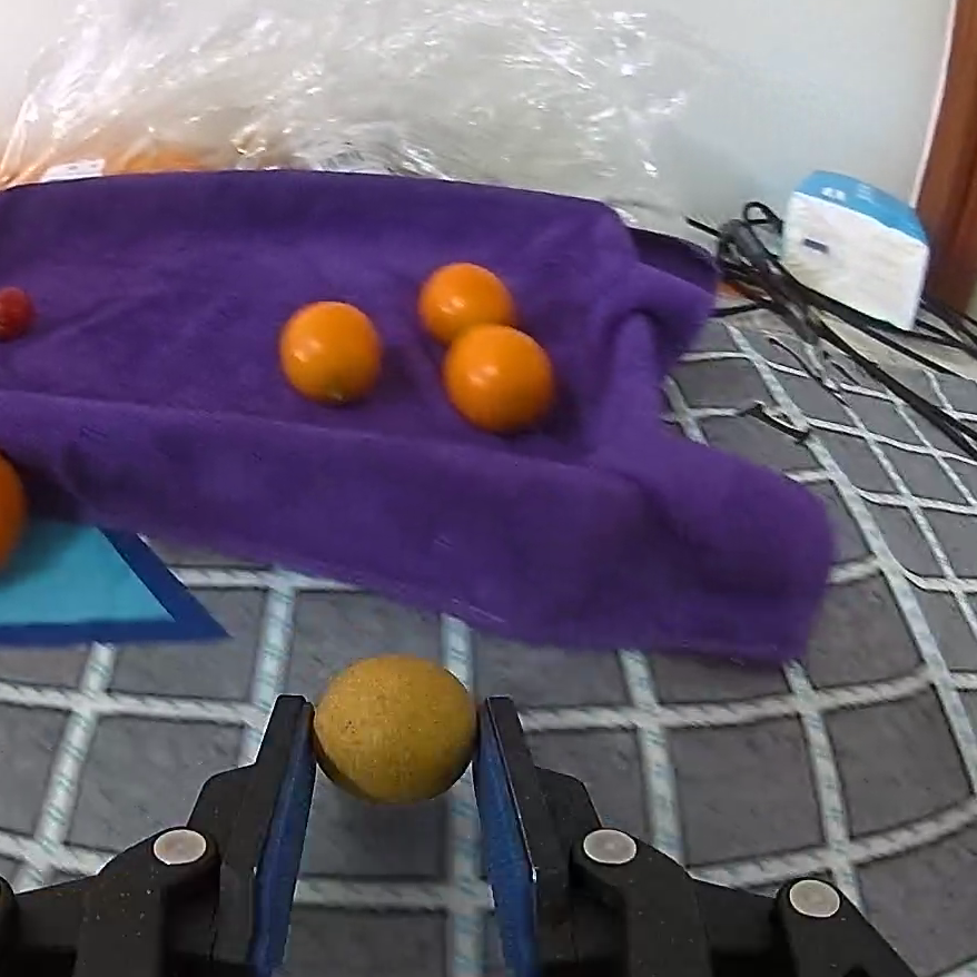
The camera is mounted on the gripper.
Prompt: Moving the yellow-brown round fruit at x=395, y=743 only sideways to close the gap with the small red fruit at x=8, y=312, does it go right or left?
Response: left

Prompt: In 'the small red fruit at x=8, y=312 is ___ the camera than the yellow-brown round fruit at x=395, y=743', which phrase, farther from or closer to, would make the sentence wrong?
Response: closer to

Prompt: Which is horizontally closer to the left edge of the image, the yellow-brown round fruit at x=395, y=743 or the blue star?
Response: the blue star

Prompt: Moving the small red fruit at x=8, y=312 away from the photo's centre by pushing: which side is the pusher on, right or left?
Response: right

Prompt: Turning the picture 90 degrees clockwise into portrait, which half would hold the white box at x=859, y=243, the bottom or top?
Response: bottom

